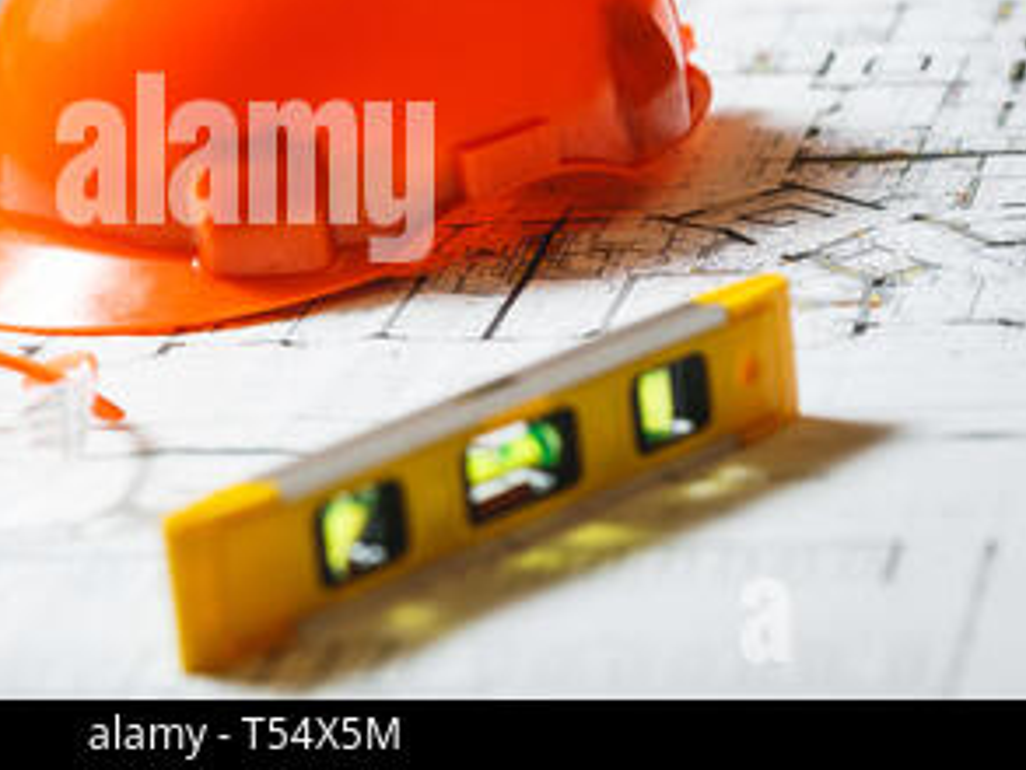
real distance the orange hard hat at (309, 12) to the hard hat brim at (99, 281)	12.1 cm
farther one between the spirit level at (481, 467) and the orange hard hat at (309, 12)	the orange hard hat
